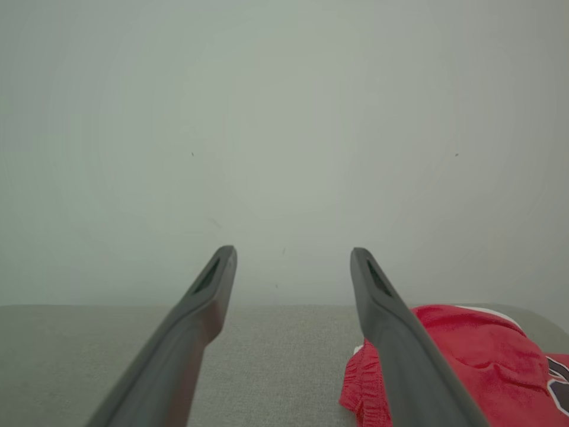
What distance separates the spot at (171, 155) from the camera? 650 mm
What distance separates the spot at (351, 335) from the camera? 358 mm
What distance separates the spot at (35, 278) from the camera? 831 mm
What distance separates the spot at (84, 405) from the camera? 288 mm
What distance separates the spot at (121, 22) from the camera? 583 mm
What distance separates the spot at (50, 85) from the camera? 648 mm
need distance the spot at (84, 405) to the spot at (171, 155) 487 mm
Say the depth of the spot at (163, 382). 61 mm
